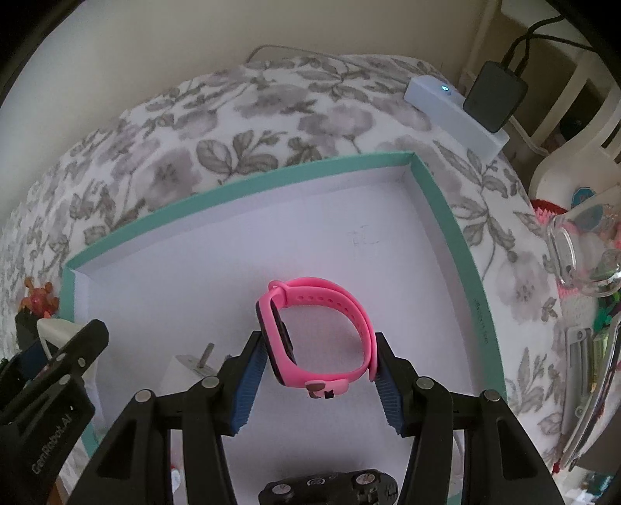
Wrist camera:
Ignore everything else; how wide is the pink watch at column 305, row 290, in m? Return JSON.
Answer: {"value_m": 0.048}
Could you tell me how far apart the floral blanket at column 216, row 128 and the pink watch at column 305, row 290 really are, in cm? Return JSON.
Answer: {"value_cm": 17.9}
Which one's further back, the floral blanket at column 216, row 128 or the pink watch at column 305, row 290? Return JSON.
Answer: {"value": "floral blanket"}
